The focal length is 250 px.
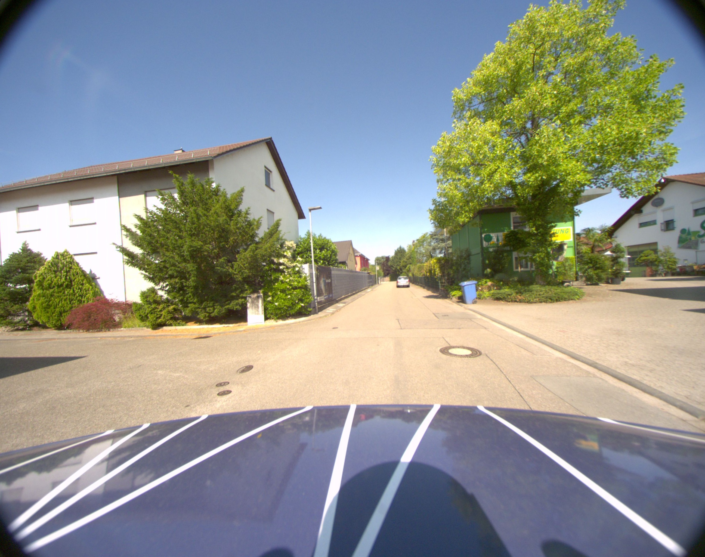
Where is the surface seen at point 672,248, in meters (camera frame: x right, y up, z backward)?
(32.07, 3.29, -24.89)

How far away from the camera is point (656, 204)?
26058 mm

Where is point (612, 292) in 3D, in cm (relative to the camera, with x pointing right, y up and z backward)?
(1212, -53, -1159)

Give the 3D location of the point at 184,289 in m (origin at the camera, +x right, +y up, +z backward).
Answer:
(-6.30, -0.29, -9.18)

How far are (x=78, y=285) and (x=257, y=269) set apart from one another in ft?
31.0

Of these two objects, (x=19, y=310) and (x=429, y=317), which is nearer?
(x=429, y=317)

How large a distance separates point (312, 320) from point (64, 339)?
9.60 m

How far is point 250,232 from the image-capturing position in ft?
29.8

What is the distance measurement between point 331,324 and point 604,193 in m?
19.4

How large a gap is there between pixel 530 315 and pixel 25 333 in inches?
825

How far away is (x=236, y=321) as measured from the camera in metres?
10.3

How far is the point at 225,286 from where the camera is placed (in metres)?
11.1

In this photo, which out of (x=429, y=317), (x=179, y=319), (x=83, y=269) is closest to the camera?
(x=429, y=317)

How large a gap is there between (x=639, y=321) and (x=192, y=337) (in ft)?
43.4

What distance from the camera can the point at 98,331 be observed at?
411 inches

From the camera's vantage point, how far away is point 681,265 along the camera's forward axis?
2256 centimetres

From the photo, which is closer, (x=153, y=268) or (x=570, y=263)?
(x=153, y=268)

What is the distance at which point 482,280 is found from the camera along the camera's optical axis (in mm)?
14109

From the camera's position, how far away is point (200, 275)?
8.26 metres

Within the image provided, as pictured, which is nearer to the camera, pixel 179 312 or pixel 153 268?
pixel 153 268

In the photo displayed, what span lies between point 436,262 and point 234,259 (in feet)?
46.6

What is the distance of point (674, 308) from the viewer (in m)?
7.55

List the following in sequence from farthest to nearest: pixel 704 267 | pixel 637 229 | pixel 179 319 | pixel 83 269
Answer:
pixel 637 229
pixel 704 267
pixel 83 269
pixel 179 319
